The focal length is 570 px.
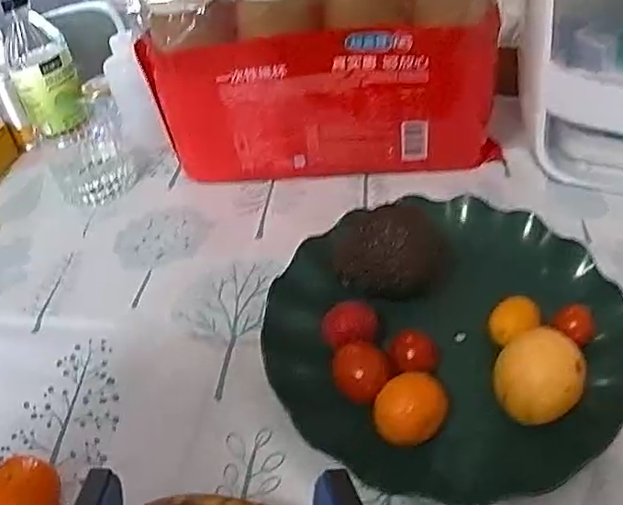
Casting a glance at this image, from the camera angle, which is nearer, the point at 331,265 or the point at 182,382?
the point at 182,382

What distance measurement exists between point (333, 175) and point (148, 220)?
17.1 centimetres

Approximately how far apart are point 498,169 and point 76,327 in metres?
0.39

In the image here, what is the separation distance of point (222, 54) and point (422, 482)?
32.6 cm

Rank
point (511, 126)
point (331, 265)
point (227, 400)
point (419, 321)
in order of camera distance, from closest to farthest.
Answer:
1. point (227, 400)
2. point (419, 321)
3. point (331, 265)
4. point (511, 126)

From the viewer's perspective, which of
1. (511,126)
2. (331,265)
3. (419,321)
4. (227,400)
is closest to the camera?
(227,400)

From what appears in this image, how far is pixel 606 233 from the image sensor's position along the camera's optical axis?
0.42 metres

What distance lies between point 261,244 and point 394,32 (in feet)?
0.65

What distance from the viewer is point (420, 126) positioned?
0.46m

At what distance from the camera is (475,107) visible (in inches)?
17.78

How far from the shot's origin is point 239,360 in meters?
0.36

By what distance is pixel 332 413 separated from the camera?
30.8 centimetres

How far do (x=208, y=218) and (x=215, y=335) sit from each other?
13.6cm

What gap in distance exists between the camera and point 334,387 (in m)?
0.33

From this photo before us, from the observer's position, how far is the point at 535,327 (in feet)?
1.05

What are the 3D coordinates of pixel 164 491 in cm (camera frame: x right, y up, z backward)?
(-8.2, -13.7, -29.2)

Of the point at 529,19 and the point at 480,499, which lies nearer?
the point at 480,499

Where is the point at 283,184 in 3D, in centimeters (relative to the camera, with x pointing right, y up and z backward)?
(-2.4, 6.1, -50.4)

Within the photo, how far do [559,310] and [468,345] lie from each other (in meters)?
0.07

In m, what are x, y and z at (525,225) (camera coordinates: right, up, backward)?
(0.160, 0.024, -0.399)

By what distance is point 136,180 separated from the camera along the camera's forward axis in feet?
1.78

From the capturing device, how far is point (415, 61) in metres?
0.41

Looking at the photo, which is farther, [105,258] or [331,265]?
[105,258]
